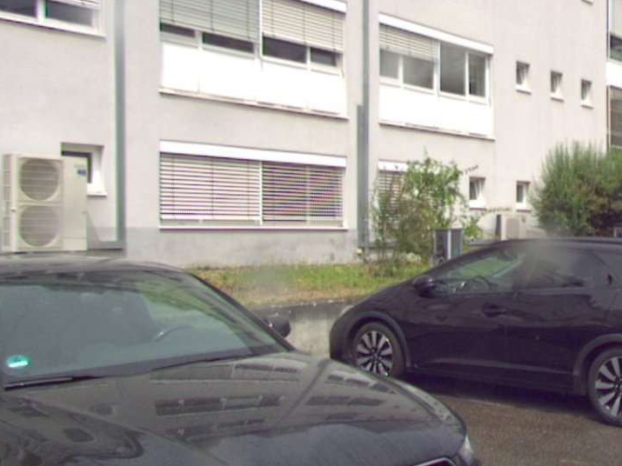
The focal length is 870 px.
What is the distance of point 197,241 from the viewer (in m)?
15.5

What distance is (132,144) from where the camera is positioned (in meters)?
14.6

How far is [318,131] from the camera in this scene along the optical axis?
17.3 metres

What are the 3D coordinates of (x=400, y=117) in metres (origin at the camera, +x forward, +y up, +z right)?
(19.21, 2.48, 1.99)

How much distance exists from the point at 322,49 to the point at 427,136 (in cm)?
351

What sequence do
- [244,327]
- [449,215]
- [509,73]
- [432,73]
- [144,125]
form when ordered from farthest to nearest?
[509,73], [432,73], [449,215], [144,125], [244,327]

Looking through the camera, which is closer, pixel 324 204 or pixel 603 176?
pixel 603 176

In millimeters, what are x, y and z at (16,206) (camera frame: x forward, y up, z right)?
(12815, 350, -3895)

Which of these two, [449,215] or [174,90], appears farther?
[449,215]

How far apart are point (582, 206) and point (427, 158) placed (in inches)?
168

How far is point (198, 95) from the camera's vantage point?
15.6m

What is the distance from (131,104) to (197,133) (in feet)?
4.17

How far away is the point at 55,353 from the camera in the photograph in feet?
18.9

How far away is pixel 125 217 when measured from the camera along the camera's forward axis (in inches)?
574

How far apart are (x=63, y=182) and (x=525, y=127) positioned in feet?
42.8

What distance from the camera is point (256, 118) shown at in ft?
53.5

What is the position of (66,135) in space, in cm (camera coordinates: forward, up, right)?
(1397, 142, -355)

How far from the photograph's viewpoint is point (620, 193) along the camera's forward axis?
1672 centimetres

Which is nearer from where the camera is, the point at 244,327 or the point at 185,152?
the point at 244,327

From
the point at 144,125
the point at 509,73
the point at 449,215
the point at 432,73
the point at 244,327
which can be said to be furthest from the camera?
the point at 509,73

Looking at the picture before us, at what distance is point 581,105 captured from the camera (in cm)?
2444

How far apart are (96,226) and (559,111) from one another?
46.5 ft

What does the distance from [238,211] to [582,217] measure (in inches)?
260
